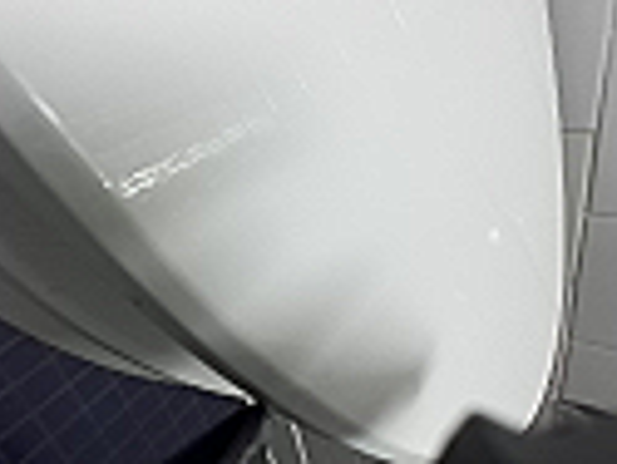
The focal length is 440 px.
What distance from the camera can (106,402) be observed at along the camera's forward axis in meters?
0.679

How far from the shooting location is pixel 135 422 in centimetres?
72.8

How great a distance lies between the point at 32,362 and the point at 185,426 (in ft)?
1.086

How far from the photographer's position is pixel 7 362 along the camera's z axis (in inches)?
21.99

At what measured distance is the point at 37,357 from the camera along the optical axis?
58.8cm

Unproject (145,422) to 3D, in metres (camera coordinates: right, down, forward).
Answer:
(-0.274, 0.321, 0.743)

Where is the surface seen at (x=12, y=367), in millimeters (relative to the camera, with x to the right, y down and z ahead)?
(-375, 172, 565)

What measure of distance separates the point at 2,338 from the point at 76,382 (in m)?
0.128

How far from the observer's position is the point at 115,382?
0.688 metres

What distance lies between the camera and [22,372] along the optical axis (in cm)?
57.4

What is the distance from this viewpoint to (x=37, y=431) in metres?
0.597

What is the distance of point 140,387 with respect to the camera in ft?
2.389

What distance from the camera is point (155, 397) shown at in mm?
756

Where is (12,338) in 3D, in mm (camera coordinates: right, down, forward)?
(-371, 134, 561)
